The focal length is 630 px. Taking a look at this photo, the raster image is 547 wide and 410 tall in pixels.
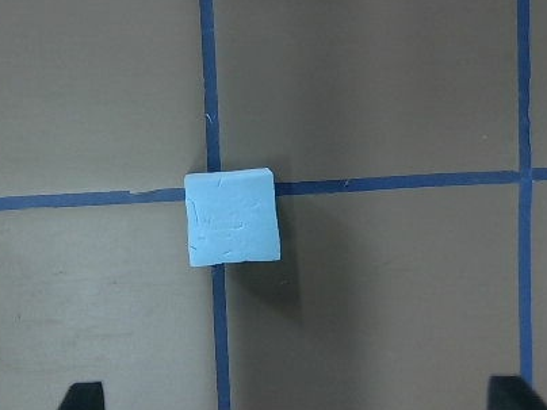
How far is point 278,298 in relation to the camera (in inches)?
19.24

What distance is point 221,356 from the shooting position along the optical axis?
490mm

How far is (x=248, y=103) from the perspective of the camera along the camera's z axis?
0.469m

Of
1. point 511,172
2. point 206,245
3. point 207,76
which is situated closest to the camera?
point 206,245

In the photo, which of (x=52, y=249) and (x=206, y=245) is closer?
(x=206, y=245)

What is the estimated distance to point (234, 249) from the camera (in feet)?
1.374

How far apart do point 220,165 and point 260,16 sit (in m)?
0.116

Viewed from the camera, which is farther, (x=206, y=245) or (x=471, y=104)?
(x=471, y=104)

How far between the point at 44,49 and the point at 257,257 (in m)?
0.220

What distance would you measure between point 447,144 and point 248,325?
20.7 centimetres

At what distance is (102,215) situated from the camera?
0.468 meters

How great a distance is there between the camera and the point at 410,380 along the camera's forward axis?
0.506 meters

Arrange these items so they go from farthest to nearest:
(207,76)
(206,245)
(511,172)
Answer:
1. (511,172)
2. (207,76)
3. (206,245)

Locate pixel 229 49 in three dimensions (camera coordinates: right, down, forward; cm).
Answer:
(-3.3, -11.6, 46.3)

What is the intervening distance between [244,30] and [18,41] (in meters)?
0.167

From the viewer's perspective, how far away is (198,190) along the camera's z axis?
41.3 centimetres

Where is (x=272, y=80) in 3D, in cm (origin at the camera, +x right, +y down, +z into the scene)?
(0.0, -9.4, 46.9)

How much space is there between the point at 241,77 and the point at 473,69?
177 millimetres

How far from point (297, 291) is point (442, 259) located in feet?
0.378

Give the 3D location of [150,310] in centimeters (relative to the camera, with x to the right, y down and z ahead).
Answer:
(-9.3, 8.0, 48.0)

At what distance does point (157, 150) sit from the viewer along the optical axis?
0.467m

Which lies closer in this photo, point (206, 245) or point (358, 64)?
point (206, 245)

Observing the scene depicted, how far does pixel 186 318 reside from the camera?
0.483 m
